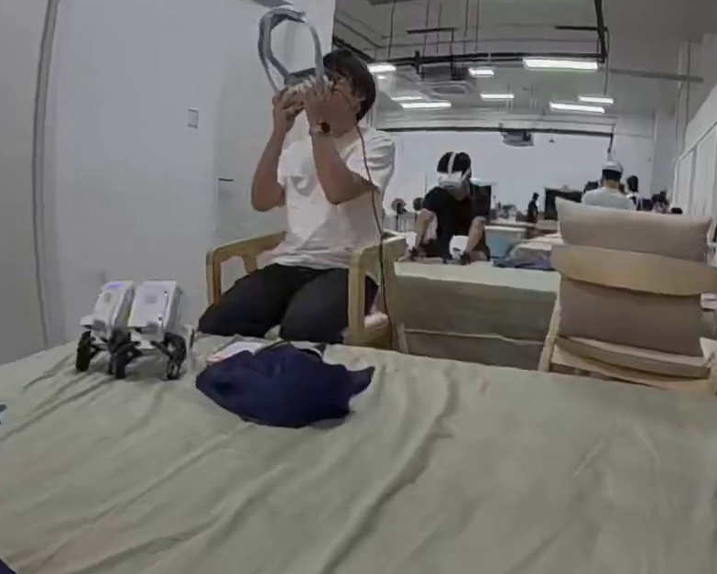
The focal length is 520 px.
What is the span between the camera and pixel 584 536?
1.408 ft

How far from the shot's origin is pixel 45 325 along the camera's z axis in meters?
2.138

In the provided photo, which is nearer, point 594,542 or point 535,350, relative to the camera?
point 594,542

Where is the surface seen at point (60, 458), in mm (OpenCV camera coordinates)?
(-429, 209, 642)

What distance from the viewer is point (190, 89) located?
2815 millimetres

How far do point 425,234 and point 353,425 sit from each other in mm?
2784

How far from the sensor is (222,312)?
148.2cm

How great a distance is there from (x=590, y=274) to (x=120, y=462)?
1.117m

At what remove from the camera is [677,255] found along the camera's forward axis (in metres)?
1.090

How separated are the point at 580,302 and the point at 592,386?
488mm

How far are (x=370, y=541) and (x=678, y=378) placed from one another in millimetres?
1120

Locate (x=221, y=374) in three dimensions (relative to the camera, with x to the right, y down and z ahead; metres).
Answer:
(-0.239, 0.141, 0.879)

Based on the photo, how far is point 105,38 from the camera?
2.249 meters

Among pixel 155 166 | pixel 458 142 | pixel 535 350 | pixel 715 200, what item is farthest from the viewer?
pixel 458 142

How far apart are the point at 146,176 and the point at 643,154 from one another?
6.890 m

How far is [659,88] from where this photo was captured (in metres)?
6.691

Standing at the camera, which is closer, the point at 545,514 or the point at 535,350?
the point at 545,514

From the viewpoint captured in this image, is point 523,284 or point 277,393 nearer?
point 277,393

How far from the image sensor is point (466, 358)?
84.11 inches

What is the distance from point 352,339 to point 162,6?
2.265 meters

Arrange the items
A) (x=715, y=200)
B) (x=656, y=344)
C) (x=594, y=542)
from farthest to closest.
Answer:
(x=715, y=200), (x=656, y=344), (x=594, y=542)

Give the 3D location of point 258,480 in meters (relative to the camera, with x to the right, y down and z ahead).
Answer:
(-0.122, 0.216, 0.571)

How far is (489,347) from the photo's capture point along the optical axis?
6.825ft
